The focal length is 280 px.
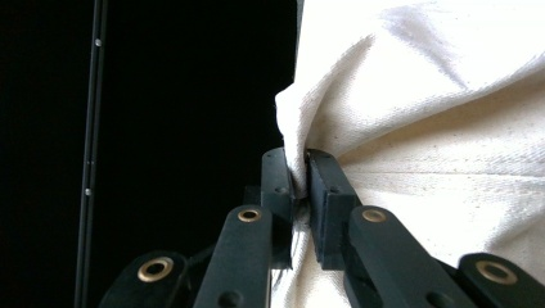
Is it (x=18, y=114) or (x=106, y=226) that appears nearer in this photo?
(x=18, y=114)

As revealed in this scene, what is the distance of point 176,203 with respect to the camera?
112.1 centimetres

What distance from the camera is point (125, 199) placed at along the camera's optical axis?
1.043m

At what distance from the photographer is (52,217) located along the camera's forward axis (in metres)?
0.956

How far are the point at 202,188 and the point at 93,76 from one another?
0.555 metres

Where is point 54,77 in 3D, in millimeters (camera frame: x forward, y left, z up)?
(892, 699, 245)

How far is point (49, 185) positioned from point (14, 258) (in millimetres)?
266

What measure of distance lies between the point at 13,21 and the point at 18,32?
0.032 meters

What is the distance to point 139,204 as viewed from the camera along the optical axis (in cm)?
106.5

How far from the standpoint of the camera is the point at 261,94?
3.839 feet

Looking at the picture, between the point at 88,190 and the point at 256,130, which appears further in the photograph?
the point at 256,130

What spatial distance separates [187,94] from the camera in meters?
1.060

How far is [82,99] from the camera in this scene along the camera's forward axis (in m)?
0.936

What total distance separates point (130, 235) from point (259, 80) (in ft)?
2.612

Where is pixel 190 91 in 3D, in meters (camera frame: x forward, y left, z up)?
(1.062, 0.309, 0.236)

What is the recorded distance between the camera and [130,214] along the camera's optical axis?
1.060 m

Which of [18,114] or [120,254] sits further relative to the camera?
[120,254]

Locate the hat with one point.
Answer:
(438, 128)
